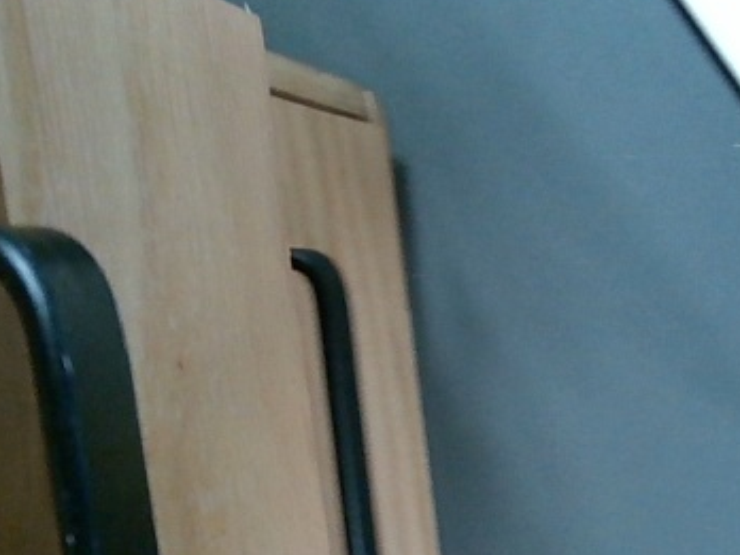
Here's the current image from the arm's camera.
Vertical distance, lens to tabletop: 362 millimetres.
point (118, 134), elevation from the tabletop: 227 millimetres.
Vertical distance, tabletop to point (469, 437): 0 millimetres.
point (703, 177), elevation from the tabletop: 0 millimetres.
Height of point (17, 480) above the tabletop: 266 millimetres.
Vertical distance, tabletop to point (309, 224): 85 millimetres.
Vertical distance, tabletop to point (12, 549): 269 millimetres.
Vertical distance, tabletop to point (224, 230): 198 millimetres.
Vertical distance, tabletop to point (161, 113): 214 millimetres.
